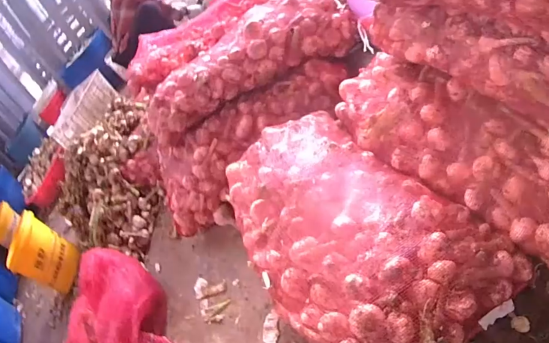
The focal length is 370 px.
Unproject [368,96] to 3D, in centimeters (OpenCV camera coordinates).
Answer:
(21.5, -17.4, 82.0)

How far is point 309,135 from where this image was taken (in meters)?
0.852

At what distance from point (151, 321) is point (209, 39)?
3.155 feet

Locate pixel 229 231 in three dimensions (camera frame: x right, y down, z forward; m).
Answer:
(-0.138, 0.174, 1.074)

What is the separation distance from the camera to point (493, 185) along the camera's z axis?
0.569 m

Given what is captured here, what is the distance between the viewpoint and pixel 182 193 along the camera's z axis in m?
1.040

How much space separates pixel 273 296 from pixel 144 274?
0.492m

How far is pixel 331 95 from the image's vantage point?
1035mm

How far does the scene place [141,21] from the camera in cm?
200.5

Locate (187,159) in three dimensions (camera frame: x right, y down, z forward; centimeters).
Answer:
(-26.2, -3.1, 107.3)

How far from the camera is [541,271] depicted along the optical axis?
0.543 meters

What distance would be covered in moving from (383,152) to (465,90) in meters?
0.221

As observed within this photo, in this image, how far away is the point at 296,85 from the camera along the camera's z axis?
1.052 meters

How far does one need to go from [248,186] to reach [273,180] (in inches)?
3.18

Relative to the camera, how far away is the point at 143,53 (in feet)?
3.919

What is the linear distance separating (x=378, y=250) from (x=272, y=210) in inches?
10.17

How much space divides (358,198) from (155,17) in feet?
6.119

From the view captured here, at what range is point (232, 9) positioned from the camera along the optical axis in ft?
4.644
